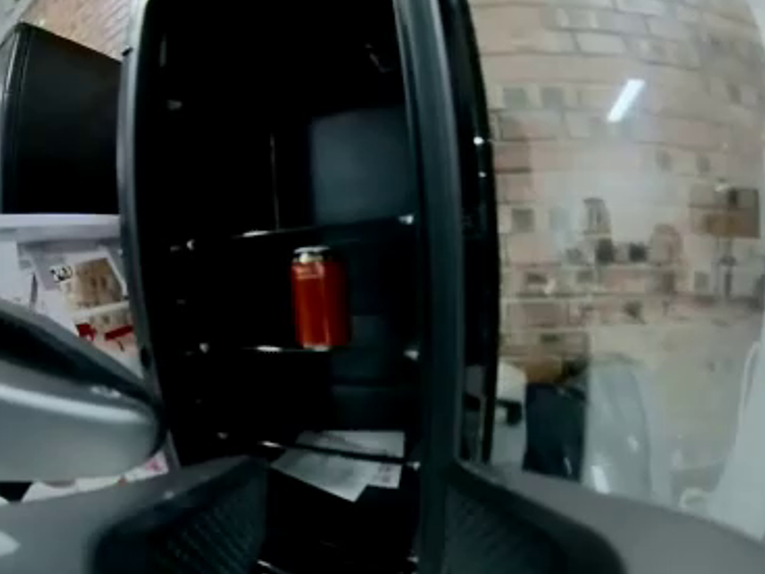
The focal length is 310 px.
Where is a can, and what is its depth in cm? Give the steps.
Location: (317, 300)
Edge pixels: (320, 248), (320, 350)
Size in pixels = 350 − 248 = 102 px
Actual size ≈ 11.3 cm
Distance from the camera = focal length × actual size ÷ size in pixels = 310 × 11.3 ÷ 102 = 34.3 cm
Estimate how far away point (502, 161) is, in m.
0.522
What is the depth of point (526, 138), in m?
0.497
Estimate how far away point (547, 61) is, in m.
0.443
